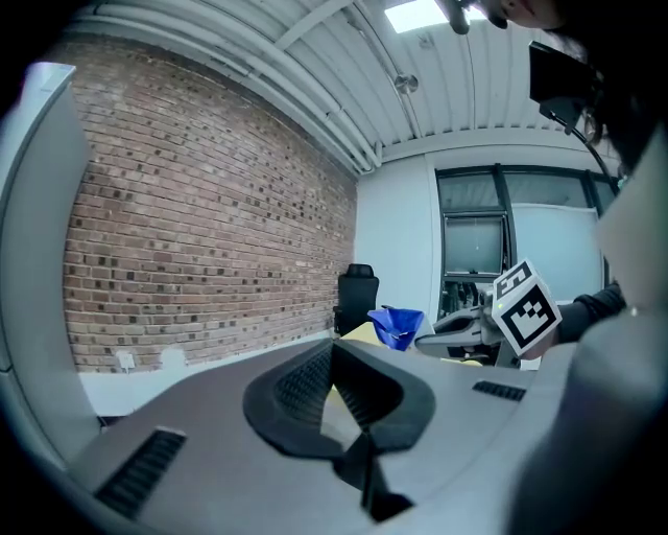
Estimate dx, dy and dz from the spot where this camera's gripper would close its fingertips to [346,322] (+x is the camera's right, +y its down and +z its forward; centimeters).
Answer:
(16.6, 65.1, 175.0)

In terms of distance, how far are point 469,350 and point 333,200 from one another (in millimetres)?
1925

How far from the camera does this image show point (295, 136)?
4.333ft

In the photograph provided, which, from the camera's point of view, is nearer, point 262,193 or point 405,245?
point 262,193

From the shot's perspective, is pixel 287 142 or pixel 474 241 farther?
pixel 474 241

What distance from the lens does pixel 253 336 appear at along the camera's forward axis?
1078 mm

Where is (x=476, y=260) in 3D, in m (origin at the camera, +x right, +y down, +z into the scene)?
(1.889, -0.054, 1.639)

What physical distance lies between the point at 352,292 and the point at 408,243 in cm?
92.9

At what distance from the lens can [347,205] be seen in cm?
209.5

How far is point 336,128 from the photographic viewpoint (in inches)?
53.08

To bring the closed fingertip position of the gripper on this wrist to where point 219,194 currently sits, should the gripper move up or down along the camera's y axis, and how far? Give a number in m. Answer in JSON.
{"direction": "up", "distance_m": 0.513}

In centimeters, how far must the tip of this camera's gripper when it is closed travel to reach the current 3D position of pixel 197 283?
106.2

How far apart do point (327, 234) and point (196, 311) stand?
1.41m

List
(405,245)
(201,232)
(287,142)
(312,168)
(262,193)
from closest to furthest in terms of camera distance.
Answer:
(201,232)
(262,193)
(287,142)
(312,168)
(405,245)

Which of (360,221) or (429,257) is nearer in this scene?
(429,257)

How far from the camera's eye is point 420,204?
1.79m

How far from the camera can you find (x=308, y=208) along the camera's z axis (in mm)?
1517

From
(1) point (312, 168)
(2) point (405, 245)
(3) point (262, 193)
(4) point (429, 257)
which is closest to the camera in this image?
(3) point (262, 193)

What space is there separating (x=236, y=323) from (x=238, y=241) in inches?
22.56

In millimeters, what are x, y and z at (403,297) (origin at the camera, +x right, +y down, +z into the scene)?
(882, 401, 1828)

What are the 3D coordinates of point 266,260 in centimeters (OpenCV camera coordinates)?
(-50.6, -3.2, 117.8)

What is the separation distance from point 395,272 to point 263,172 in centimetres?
177.7

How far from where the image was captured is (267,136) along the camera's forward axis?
108.0 cm

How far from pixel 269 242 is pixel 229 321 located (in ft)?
2.14

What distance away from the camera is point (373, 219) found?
2.16 m

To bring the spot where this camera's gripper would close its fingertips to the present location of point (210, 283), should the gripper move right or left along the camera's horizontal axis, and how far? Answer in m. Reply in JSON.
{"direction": "left", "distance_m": 0.770}

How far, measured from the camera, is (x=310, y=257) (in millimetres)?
1571
